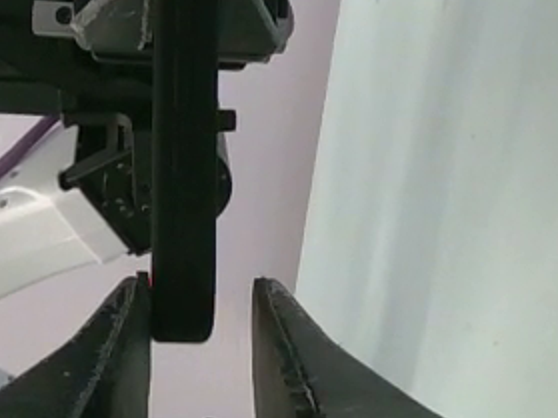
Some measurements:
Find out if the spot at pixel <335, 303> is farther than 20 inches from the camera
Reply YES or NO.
YES

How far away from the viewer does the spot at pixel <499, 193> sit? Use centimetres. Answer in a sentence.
The distance between the lens and the spot at pixel <499, 193> is 49.0 centimetres.

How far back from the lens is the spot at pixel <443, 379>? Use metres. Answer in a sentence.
The spot at pixel <443, 379> appears at a camera distance of 0.532 metres.

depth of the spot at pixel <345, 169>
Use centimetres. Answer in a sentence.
The spot at pixel <345, 169> has a depth from the camera of 75.5 centimetres.

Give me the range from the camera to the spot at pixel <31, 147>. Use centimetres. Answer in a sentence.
The distance between the lens and the spot at pixel <31, 147> is 37.5 centimetres.

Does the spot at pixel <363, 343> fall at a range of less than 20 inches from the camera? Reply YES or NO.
NO

